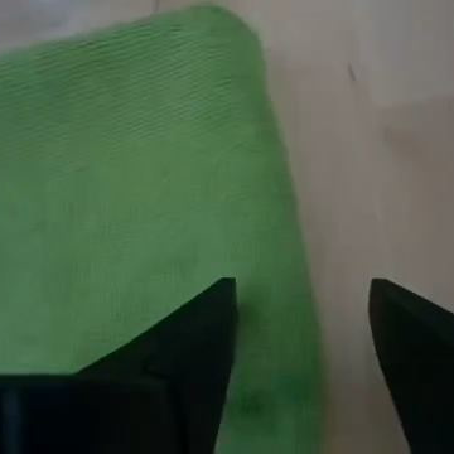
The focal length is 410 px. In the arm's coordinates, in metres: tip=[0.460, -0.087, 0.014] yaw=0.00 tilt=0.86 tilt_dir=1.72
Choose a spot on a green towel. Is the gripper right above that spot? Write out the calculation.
Green towel: pixel (78, 184)
Where the gripper would land: (316, 318)
Gap right in the picture ≈ -0.087 m
Gap up in the picture ≈ 0.055 m
Picture right, in the arm's axes = (cos(yaw), sin(yaw)) = (cos(0.00), sin(0.00)) = (1.000, 0.000)
Picture up, in the arm's axes = (-sin(yaw), cos(yaw)) = (0.000, 1.000)
Move = gap right × picture right + gap up × picture up = -0.087 × (1.000, 0.000) + 0.055 × (0.000, 1.000) = (-0.087, 0.055) m
New position = tip + move = (0.460, -0.087) + (-0.087, 0.055) = (0.373, -0.032) m
Length of the move = √((-0.087)² + 0.055²) = 0.103 m
Lined up (within 0.02 m)? 0.103 ≥ 0.02, so no
